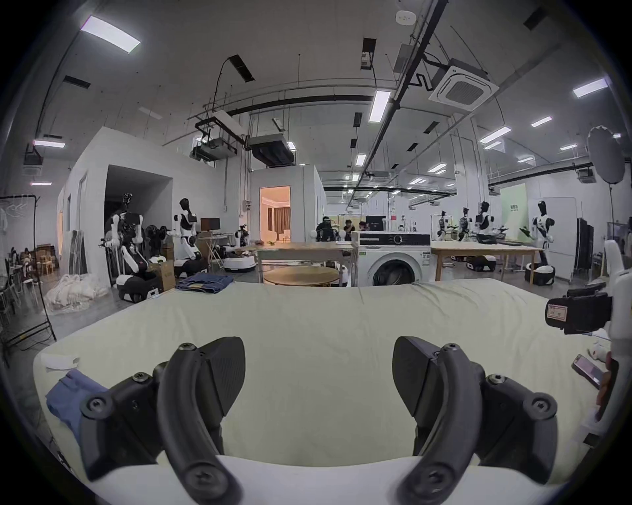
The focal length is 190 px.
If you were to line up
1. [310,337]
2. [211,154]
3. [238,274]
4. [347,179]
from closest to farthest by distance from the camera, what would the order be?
[310,337]
[238,274]
[211,154]
[347,179]

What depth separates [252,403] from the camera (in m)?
0.25

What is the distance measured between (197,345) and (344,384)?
38.8 cm

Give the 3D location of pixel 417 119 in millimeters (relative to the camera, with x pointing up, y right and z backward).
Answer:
(5185, 3903, -5366)

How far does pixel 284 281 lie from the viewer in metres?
1.60

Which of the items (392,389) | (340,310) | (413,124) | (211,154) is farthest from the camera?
(413,124)

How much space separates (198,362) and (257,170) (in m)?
7.18

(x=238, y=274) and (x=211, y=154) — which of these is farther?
(x=211, y=154)

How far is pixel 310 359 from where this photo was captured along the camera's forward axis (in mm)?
400

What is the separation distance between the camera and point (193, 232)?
129.01 inches

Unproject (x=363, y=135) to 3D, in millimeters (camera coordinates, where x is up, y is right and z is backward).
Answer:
(5327, 2127, -7228)

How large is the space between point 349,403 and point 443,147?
8949 mm

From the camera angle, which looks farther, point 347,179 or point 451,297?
point 347,179

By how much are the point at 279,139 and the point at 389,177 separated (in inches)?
219.44

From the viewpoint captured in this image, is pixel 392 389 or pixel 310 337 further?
pixel 310 337

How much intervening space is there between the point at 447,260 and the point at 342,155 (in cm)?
664.2

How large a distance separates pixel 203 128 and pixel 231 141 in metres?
1.36

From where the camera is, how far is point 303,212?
631.5 centimetres

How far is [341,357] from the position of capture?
0.40 m

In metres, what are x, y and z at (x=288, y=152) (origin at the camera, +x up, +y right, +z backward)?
(3.258, -0.885, -5.439)

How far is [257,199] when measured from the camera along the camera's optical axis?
6.35 metres

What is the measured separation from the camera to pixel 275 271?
197.1 centimetres

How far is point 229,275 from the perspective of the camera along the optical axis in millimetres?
3519
